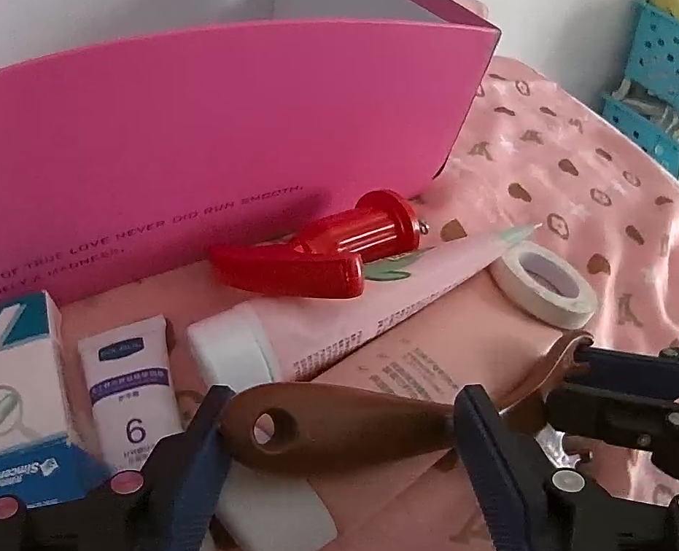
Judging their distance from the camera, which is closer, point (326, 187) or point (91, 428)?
point (91, 428)

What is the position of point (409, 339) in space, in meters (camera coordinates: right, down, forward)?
(0.025, 0.022, 0.156)

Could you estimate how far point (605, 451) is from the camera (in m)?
0.15

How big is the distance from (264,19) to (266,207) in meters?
0.25

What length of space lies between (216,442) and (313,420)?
0.02 metres

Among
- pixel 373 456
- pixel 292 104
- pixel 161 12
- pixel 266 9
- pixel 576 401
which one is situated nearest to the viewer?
pixel 373 456

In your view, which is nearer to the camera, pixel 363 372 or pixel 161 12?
pixel 363 372

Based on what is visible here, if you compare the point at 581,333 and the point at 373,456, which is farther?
the point at 581,333

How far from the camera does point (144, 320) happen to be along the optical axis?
161mm

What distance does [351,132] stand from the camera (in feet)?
0.59

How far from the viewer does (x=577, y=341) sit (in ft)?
0.54

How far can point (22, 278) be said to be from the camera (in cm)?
14.0

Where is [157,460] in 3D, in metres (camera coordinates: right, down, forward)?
(-0.038, 0.038, 0.082)

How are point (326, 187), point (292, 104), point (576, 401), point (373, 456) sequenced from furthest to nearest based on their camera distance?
1. point (326, 187)
2. point (292, 104)
3. point (576, 401)
4. point (373, 456)

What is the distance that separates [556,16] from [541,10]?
42 millimetres

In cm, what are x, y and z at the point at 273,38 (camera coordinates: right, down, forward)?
(-2.1, -7.5, 12.7)

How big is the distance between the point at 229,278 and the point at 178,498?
0.325ft

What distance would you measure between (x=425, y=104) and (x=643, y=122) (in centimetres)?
76.0

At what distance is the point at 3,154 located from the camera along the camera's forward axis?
4.07 inches

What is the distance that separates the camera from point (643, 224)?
0.28 meters

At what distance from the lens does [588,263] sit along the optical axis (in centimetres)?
23.3

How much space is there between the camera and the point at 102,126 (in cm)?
11.8

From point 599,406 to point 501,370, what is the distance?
1.59 inches
